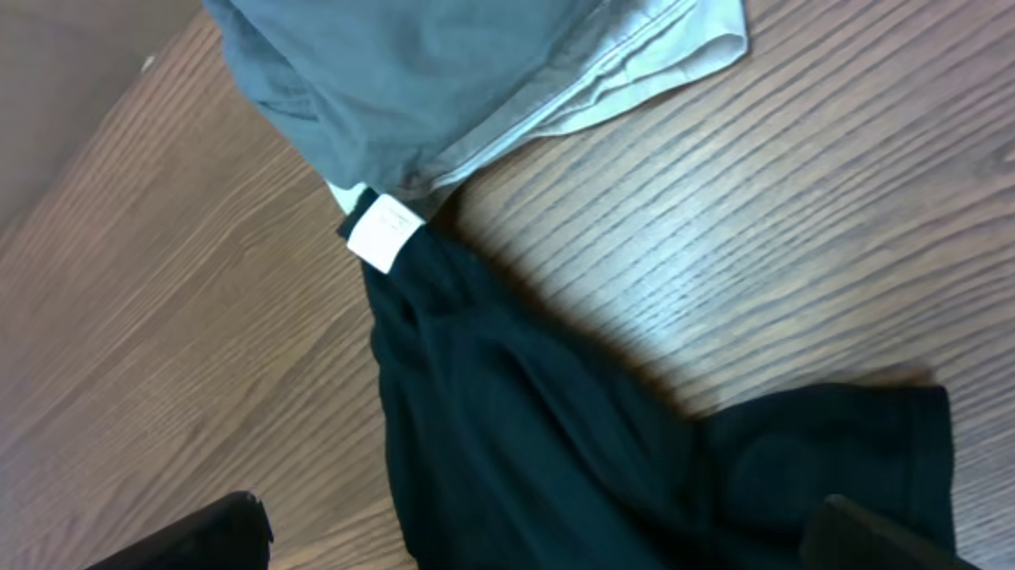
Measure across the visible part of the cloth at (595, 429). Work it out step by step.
True size: about 30.0 cm
Endpoints: (387, 429), (948, 429)
Size in pixels = 948 - 387 = 561 px
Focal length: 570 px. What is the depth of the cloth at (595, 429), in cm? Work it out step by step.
Distance from the camera = focal length * true size / size in pixels = 570 * 30.0 / 561 = 30.5 cm
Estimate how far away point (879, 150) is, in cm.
26.8
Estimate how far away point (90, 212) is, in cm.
47.0
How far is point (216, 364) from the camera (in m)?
0.429
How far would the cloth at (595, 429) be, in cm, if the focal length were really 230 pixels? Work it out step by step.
Distance from the camera = focal length * true size / size in pixels = 230 * 30.0 / 561 = 12.3 cm
